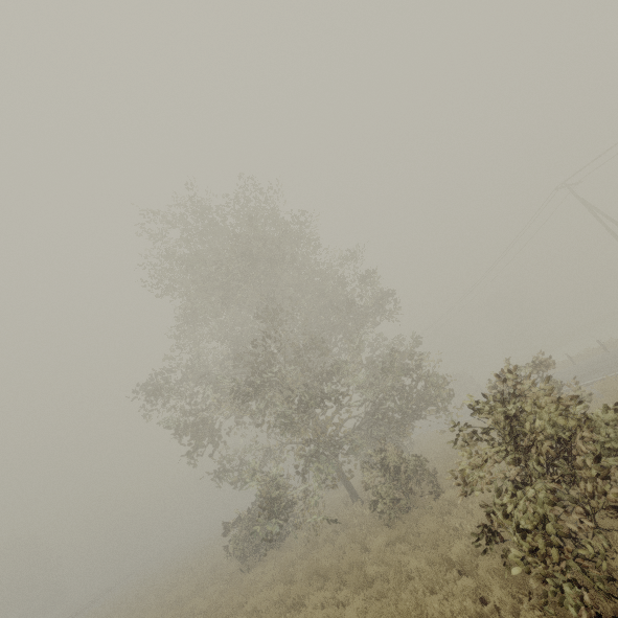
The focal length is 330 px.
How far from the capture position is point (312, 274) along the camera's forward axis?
20.8m

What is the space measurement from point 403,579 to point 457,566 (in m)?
1.36

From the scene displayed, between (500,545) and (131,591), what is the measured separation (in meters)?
34.0

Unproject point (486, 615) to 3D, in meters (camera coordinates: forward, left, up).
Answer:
(5.63, -3.02, -5.24)

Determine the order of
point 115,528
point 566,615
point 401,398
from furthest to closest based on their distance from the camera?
point 115,528 > point 401,398 > point 566,615

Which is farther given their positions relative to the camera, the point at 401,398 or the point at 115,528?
the point at 115,528

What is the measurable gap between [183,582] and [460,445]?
921 inches

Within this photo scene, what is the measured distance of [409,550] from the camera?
9.44m

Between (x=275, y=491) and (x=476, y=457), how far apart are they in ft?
27.7

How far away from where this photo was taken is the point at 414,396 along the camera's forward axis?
52.4 ft

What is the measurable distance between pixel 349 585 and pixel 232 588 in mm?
7714

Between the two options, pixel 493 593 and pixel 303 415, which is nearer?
pixel 493 593

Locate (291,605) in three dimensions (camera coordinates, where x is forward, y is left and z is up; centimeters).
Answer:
(962, 54, -878)

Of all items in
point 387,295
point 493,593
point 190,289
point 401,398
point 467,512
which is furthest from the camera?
point 387,295

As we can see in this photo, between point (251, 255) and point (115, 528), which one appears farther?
point (115, 528)

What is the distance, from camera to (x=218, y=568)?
70.7 ft

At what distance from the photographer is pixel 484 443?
15548 mm

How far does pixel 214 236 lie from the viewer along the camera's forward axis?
19.3 meters
